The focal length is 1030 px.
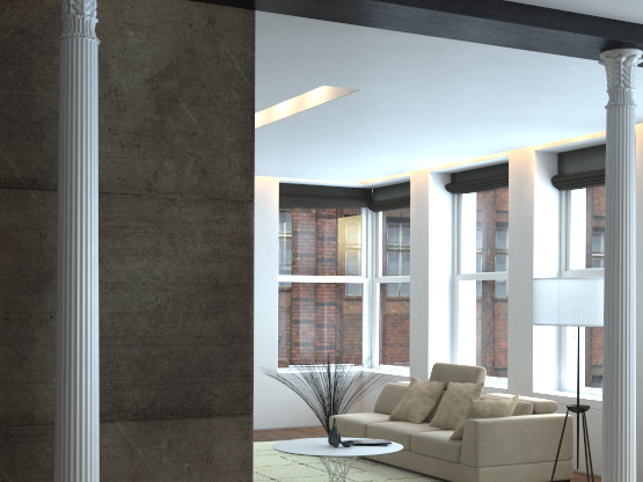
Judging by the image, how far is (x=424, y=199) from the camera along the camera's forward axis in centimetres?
1164

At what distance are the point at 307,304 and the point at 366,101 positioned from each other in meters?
5.63

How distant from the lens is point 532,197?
9934 mm

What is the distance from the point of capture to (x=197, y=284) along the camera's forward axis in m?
4.72

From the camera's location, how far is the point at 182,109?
4.73 metres

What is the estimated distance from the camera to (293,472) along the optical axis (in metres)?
9.01

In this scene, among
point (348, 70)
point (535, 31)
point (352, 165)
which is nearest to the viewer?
point (535, 31)

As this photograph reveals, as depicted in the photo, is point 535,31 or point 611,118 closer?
point 535,31

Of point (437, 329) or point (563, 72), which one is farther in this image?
point (437, 329)

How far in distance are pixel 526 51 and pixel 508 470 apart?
145 inches

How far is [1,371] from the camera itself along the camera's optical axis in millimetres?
4297

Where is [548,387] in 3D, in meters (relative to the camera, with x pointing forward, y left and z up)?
(9.89, -2.21, -1.42)

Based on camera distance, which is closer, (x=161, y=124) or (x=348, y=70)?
(x=161, y=124)

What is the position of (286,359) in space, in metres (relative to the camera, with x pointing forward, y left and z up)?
(12.70, 0.43, -1.48)

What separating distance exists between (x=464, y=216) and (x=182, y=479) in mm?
7436

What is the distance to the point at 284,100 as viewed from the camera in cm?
754

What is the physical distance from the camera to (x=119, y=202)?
4.57 m

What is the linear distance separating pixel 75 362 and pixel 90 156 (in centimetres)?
84

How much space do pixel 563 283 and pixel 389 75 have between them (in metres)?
2.17

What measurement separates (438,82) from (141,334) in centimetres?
318

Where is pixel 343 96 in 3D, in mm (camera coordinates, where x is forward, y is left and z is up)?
(7405, -158, 1024)

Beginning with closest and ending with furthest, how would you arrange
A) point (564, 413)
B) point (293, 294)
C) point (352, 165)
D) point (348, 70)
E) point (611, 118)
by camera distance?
point (611, 118) < point (348, 70) < point (564, 413) < point (352, 165) < point (293, 294)

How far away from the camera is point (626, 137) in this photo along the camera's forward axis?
5.56 m
